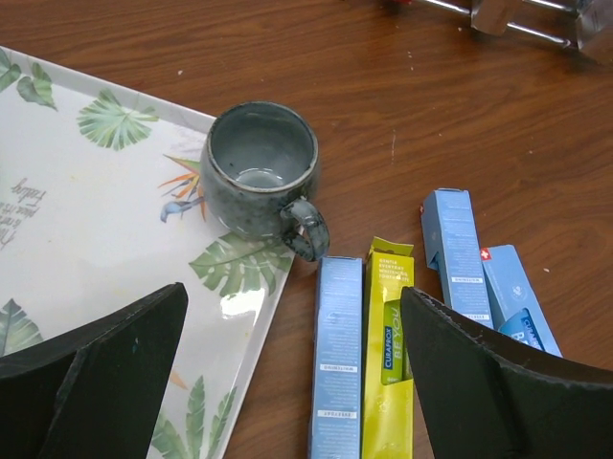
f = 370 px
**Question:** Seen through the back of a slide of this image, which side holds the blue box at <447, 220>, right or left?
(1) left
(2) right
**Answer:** 1

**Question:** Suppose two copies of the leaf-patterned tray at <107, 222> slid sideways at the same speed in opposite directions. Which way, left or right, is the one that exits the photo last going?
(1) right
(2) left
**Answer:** 1

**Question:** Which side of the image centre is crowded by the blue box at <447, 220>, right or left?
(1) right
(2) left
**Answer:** 1

